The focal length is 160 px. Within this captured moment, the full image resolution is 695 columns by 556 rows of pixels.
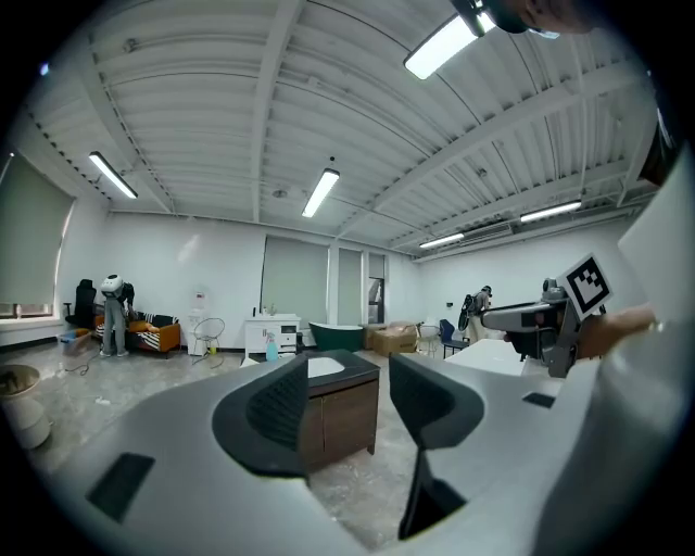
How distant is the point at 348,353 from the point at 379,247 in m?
3.874

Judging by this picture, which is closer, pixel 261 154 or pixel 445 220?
pixel 261 154

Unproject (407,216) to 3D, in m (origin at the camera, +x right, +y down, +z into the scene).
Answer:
(1.225, -1.233, 3.122)

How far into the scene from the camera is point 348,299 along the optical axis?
13.524 feet

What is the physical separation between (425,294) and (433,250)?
1493 millimetres

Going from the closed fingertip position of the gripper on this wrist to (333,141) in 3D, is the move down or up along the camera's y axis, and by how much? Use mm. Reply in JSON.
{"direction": "up", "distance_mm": 1533}

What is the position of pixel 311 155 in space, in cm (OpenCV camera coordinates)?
(-44.0, -145.9, 168.3)

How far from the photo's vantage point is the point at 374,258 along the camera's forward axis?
15.458 ft

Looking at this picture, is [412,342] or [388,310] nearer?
[412,342]

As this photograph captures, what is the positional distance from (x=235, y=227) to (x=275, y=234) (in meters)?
0.873

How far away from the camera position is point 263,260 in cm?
323.2

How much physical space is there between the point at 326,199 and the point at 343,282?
212.1cm

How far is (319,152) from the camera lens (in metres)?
1.638

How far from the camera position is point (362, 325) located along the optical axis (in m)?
3.915

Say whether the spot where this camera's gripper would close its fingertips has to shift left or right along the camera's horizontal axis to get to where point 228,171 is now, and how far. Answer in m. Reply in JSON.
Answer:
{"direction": "left", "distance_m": 1.661}

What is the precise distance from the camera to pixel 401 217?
317.6 centimetres

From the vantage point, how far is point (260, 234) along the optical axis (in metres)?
3.229

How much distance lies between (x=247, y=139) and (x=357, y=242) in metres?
3.437

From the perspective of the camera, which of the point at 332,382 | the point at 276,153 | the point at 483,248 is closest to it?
the point at 332,382

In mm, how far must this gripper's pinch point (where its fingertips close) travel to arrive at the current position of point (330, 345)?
3215

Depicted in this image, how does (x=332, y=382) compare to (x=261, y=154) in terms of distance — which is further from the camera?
(x=261, y=154)

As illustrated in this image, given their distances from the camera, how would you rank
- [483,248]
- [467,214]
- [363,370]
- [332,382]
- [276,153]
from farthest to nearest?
[483,248] > [467,214] > [276,153] > [363,370] > [332,382]

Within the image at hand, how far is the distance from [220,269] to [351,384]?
3266mm

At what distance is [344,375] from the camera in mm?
823

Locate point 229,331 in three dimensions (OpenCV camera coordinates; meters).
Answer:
(-2.275, 1.061, 2.670)

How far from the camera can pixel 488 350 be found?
1511mm

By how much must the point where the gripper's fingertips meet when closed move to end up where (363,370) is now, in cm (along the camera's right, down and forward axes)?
(8.3, 50.1, 77.2)
